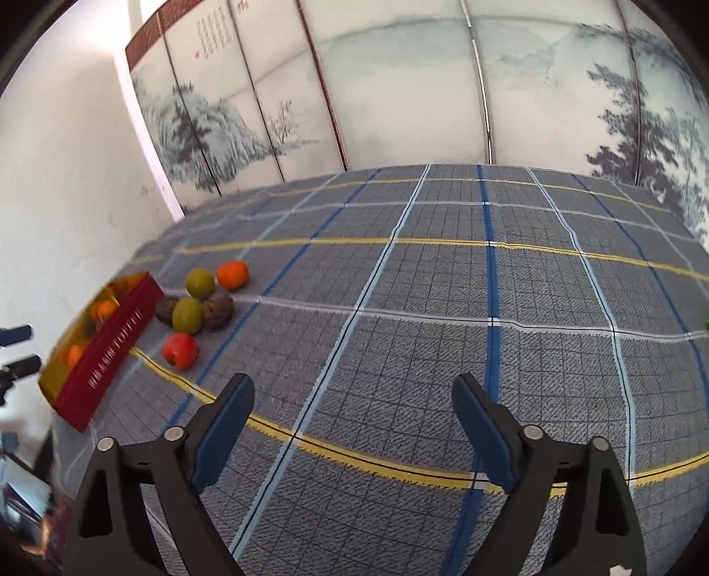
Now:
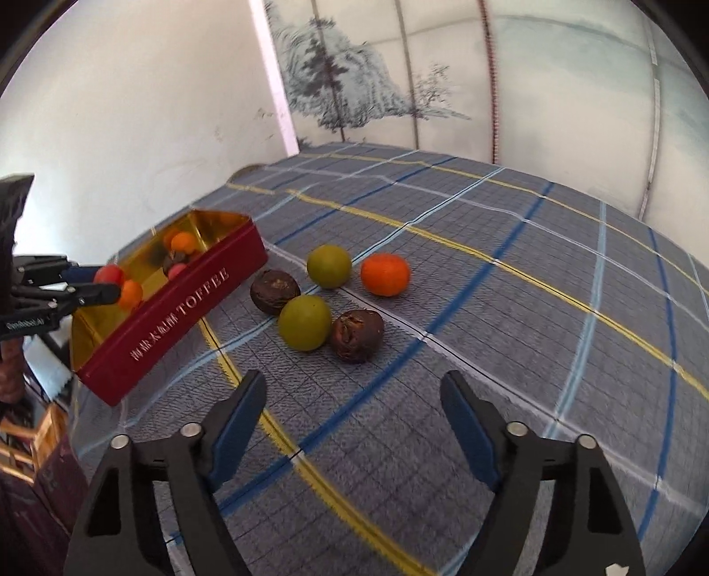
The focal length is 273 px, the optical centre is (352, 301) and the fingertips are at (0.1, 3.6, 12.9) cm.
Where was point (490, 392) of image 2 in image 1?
[303, 311]
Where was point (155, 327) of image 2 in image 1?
[101, 359]
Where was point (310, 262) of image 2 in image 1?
[187, 286]
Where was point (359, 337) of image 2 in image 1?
[216, 310]
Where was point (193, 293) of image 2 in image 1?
[121, 330]
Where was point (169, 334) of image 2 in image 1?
[112, 363]
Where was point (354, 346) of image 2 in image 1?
[214, 316]
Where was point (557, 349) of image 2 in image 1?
[356, 272]
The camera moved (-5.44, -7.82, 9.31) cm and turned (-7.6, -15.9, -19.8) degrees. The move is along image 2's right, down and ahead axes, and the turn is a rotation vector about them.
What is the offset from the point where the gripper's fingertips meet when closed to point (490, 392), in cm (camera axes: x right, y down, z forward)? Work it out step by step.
In image 1: (303, 311)
Lens distortion: too large to triangulate
Depth by eye ~ 13.9 cm
Right of the camera ~ 8.1 cm
Down from the camera ~ 5.3 cm
Offset = (right, down, depth) - fingertips = (8.1, 5.3, 13.9) - (0.1, 3.6, 12.9) = (8.0, 1.7, 1.0) cm
Is that point where the fingertips would close? no
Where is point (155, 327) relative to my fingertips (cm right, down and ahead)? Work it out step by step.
In image 1: (101, 359)
Lens distortion: too large to triangulate
Depth by eye ~ 18.9 cm
Right of the camera ~ -17.0 cm
Down from the camera ~ 2.3 cm
Offset = (right, down, depth) - fingertips = (-17.0, 2.3, 18.9) - (0.1, 3.6, 12.9) = (-17.1, -1.3, 6.0) cm
Is that point where the fingertips would close? no
